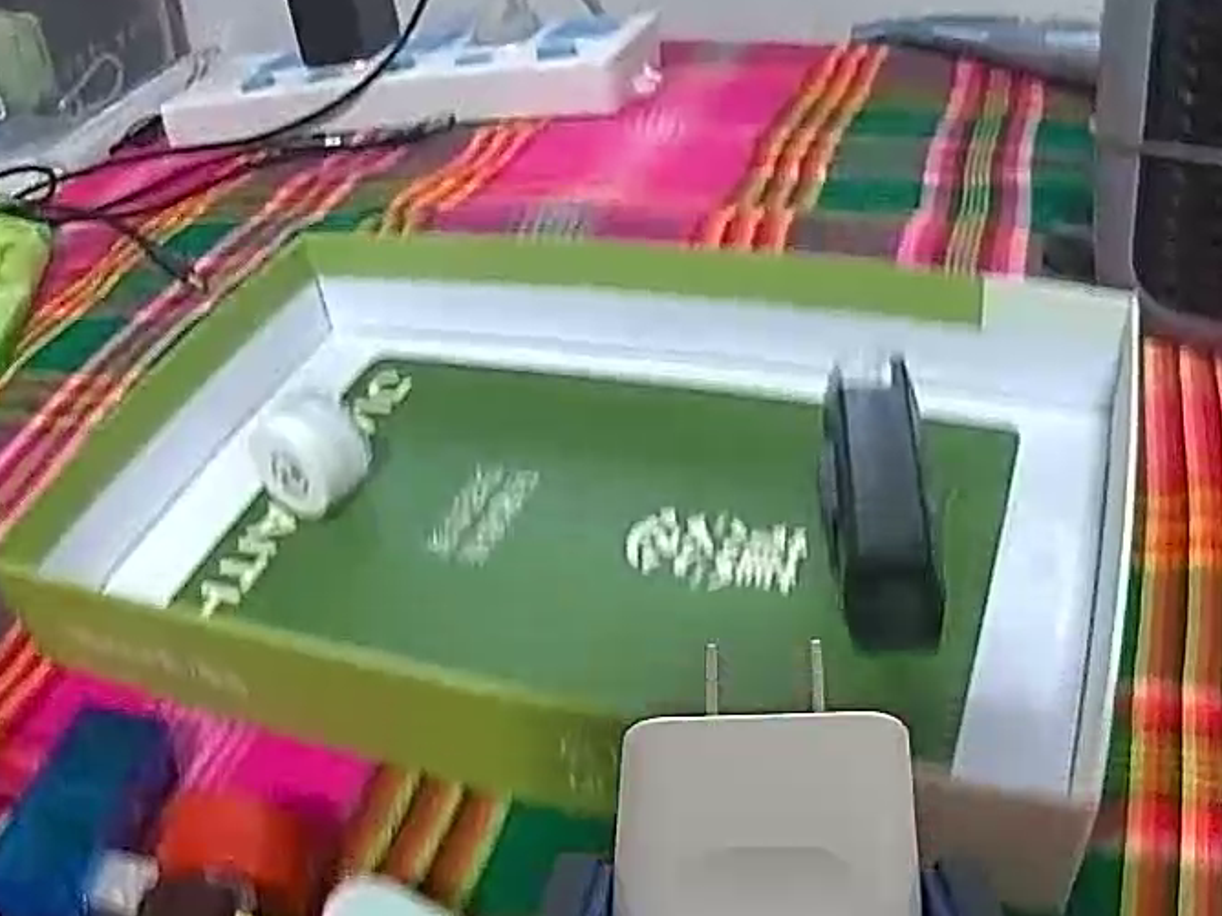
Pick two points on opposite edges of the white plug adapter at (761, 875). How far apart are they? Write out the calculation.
Real span ~ 3.1 cm
Edge pixels: (614, 879), (919, 871)
Span in pixels = sqrt((919 - 614)**2 + (879 - 871)**2) = 305 px
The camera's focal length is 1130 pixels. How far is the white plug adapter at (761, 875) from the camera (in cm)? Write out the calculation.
Depth = focal length * real span / span in pixels = 1130 * 3.1 / 305 = 11.5 cm
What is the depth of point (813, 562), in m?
0.24
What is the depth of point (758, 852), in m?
0.11
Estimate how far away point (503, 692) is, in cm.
18.0
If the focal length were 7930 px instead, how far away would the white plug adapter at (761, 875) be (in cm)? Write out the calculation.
Depth = focal length * real span / span in pixels = 7930 * 3.1 / 305 = 80.6 cm
